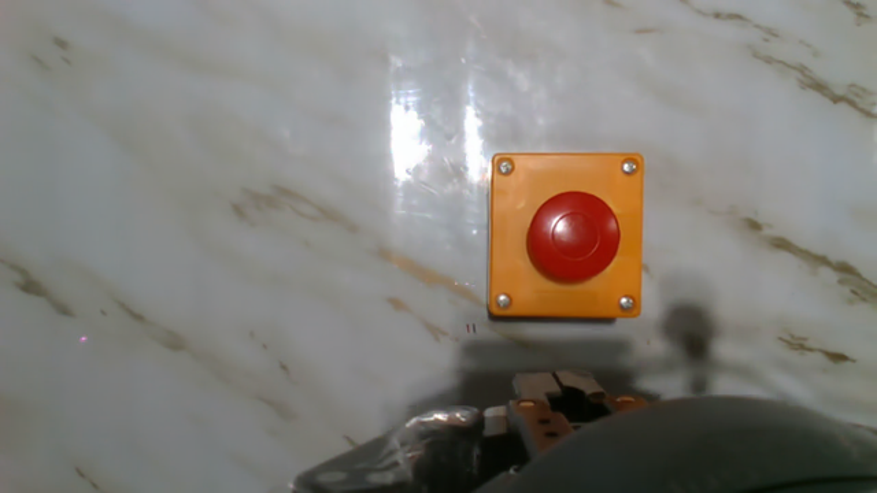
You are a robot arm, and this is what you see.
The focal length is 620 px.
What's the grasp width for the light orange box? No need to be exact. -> 72 millimetres.
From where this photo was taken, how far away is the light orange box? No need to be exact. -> 279 millimetres.
